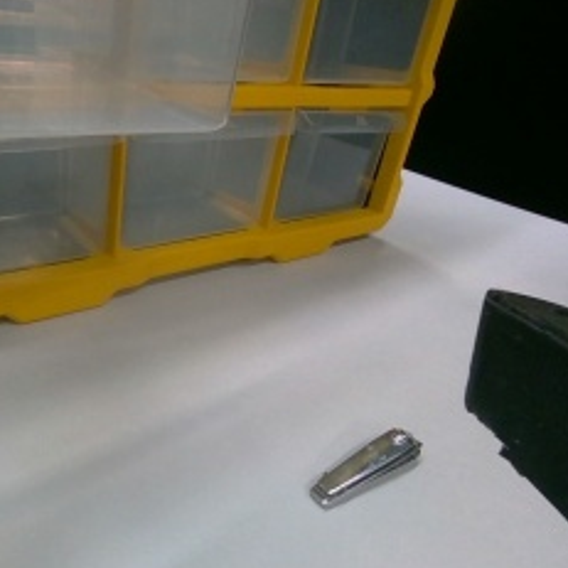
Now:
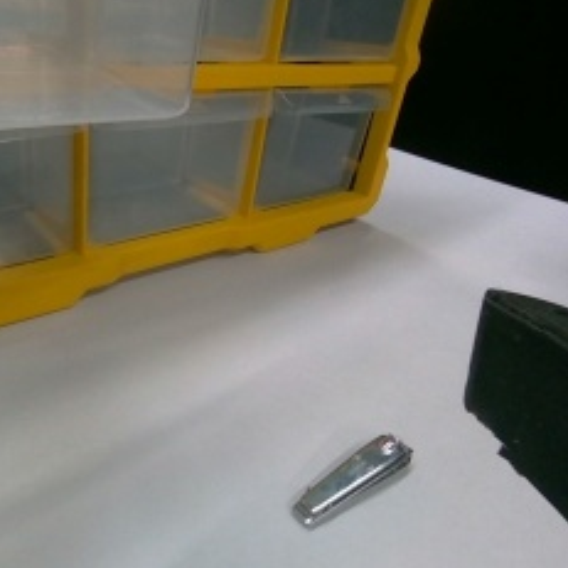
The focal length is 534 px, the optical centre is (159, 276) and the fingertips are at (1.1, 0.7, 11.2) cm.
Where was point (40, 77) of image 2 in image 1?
[84, 92]
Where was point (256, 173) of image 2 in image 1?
[277, 187]
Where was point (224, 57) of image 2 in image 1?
[252, 78]
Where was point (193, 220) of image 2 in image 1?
[216, 229]
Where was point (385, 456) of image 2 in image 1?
[396, 447]
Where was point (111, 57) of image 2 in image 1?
[153, 75]
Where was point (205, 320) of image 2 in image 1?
[226, 323]
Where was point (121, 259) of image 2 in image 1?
[149, 263]
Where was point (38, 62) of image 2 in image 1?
[81, 78]
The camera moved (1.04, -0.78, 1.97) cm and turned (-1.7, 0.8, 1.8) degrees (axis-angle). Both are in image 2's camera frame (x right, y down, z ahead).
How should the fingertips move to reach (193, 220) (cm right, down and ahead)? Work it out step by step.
In image 1: (216, 229)
Lens distortion: small
With the camera's turn undone = (216, 229) rotated by (1.7, -0.8, -1.8) degrees = (207, 211)
Disparity in x = 207 - 193 = 14 px
Pixels from centre = 207 - 159 = 48 px
Depth = (focal length * move right - pixels from centre * move ahead) / disparity = (534 * 1.04 - 48 * 1.97) / 14 = (555.36 - 94.56) / 14 = 460.8 / 14 = 32.9 cm
Right of the camera = (x - centre x) * depth / focal length = (193 - 159) * 32.9 / 534 = 2.1 cm
Down from the camera = (y - centre y) * depth / focal length = (220 - 276) * 32.9 / 534 = -3.5 cm
Offset = (right, down, depth) - fingertips = (2.1, -3.5, 32.9) - (1.1, 0.7, 11.2) = (1.0, -4.2, 21.7) cm
Would the fingertips close on that exact spot? no
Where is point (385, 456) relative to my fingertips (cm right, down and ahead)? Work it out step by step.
In image 1: (396, 447)
Lens distortion: small
With the camera's turn undone = (396, 447) rotated by (1.7, -0.8, -1.8) degrees = (390, 421)
Disparity in y = 421 - 456 = -35 px
Pixels from centre = 421 - 276 = 145 px
Depth = (focal length * move down - pixels from centre * move ahead) / disparity = (534 * (-0.78) - 145 * 1.97) / (-35) = (-416.52 - 285.65) / (-35) = -702.17 / (-35) = 20.1 cm
Right of the camera = (x - centre x) * depth / focal length = (385 - 159) * 20.1 / 534 = 8.5 cm
Down from the camera = (y - centre y) * depth / focal length = (456 - 276) * 20.1 / 534 = 6.8 cm
Offset = (right, down, depth) - fingertips = (8.5, 6.8, 20.1) - (1.1, 0.7, 11.2) = (7.4, 6.1, 8.9) cm
Would the fingertips close on that exact spot? no
